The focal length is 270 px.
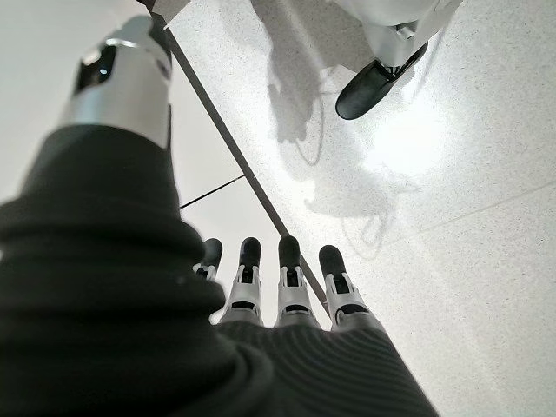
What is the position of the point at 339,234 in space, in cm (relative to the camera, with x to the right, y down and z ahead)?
(18.1, 8.9, 62.1)

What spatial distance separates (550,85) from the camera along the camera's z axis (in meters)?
0.460

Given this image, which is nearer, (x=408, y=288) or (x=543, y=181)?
(x=543, y=181)

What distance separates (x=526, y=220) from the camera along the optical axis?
51.5cm

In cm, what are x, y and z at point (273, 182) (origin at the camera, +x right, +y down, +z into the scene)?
(3.3, -3.0, 63.6)

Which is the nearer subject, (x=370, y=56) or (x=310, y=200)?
(x=370, y=56)

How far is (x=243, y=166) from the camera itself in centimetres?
63.3

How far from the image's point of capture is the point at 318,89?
1.844ft

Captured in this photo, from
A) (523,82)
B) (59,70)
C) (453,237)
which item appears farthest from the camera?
(453,237)

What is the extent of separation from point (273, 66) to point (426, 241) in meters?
0.481

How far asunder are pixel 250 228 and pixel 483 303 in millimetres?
497

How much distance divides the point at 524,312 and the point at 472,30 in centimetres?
53.3

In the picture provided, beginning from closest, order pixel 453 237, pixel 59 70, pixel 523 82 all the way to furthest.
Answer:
pixel 59 70, pixel 523 82, pixel 453 237

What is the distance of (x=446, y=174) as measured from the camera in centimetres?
53.5

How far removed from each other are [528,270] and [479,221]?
125 mm

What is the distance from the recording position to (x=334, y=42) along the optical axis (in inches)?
21.06

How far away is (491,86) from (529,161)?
0.148 m

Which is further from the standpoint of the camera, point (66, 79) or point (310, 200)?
point (310, 200)

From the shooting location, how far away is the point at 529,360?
0.556 metres

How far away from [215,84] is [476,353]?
79.3cm

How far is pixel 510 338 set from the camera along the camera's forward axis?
56.1cm

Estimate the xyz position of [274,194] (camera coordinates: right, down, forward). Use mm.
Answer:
(35, -1, 642)

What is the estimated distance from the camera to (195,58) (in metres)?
0.617
